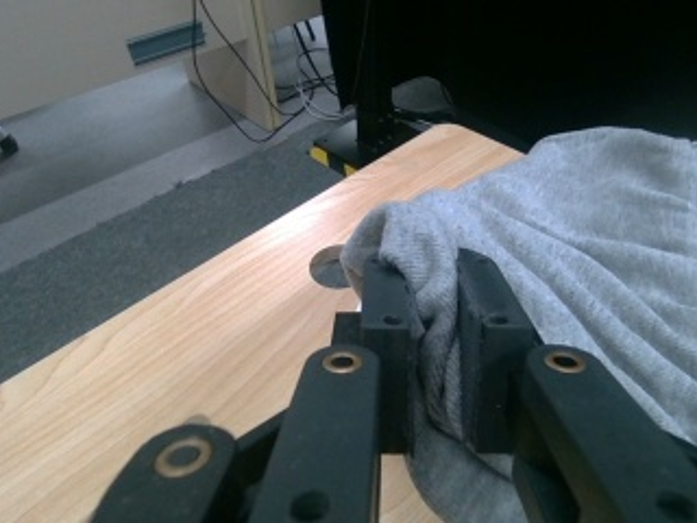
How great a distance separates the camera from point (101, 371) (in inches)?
13.17

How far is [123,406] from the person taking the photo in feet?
1.035

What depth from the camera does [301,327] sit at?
35.2 centimetres

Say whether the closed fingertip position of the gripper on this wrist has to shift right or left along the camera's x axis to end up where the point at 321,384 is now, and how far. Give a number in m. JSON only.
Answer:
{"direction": "left", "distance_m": 0.020}

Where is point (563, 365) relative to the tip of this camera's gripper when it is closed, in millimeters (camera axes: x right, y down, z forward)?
(15, 8, -46)

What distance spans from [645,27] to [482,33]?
1.590ft

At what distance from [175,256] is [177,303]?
3.097ft

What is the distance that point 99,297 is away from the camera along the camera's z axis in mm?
1174

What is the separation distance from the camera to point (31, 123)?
1.758m

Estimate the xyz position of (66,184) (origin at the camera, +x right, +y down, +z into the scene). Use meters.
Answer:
(-0.861, -0.237, 1.495)

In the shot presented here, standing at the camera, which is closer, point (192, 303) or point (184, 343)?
point (184, 343)

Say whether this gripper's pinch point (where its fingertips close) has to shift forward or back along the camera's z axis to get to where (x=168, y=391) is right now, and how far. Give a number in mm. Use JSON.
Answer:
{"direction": "forward", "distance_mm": 209}

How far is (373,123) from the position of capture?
148.0cm

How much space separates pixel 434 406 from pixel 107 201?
153.7 centimetres

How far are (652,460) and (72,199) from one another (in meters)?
1.644

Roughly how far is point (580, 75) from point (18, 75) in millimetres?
1285

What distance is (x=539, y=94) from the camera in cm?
116.2

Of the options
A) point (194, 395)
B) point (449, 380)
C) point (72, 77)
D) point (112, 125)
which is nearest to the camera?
point (449, 380)

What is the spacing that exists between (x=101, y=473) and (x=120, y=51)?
124.1cm

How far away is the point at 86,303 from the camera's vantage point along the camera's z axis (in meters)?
1.162

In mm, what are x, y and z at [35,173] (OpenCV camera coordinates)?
(-981, -278, 1542)

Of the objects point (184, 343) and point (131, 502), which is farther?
point (184, 343)

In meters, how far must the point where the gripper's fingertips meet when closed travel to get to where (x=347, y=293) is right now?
0.261

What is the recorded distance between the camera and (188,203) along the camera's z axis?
55.36 inches

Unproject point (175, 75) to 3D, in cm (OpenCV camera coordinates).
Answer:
(-71.5, -77.3, 200.0)

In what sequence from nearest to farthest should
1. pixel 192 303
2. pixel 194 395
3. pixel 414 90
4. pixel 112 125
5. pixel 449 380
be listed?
pixel 449 380
pixel 194 395
pixel 192 303
pixel 414 90
pixel 112 125

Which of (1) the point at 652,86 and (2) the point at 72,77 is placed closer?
(1) the point at 652,86
